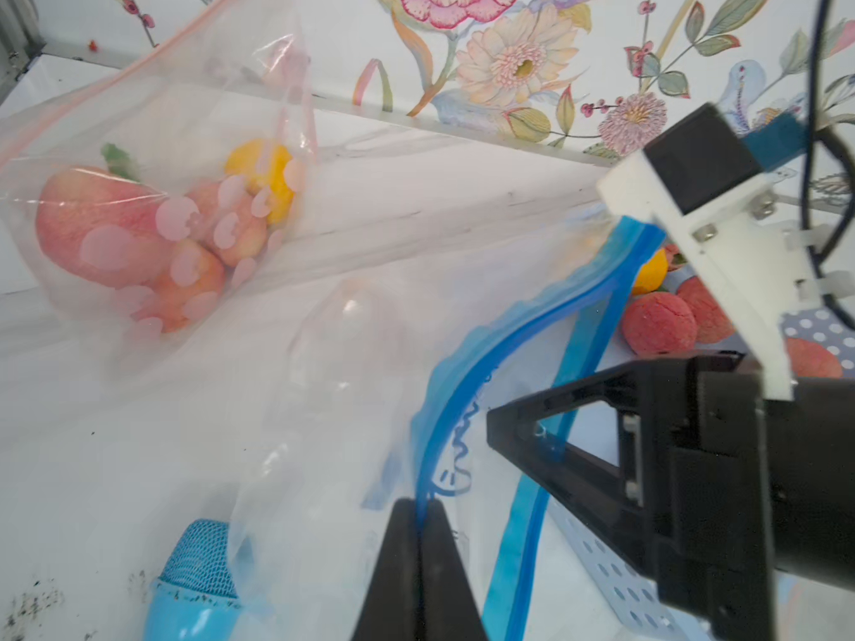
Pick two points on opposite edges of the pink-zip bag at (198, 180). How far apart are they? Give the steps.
Actual size ≈ 15.7 cm
Edge pixels: (129, 66), (255, 274)
Apparent size = √((255 − 129)² + (274 − 66)²) = 243 px
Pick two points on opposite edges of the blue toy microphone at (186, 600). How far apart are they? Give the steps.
Actual size ≈ 4.2 cm
Edge pixels: (154, 592), (240, 613)
Apparent size = √((240 − 154)² + (613 − 592)²) = 89 px
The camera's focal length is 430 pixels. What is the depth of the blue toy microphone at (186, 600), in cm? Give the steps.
Distance = focal length × actual size / apparent size = 430 × 4.2 / 89 = 20.3 cm
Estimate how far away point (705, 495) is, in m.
0.116
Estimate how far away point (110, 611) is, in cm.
23.3
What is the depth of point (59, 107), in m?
0.180
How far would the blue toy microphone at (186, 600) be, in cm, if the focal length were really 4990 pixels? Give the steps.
Distance = focal length × actual size / apparent size = 4990 × 4.2 / 89 = 235.5 cm
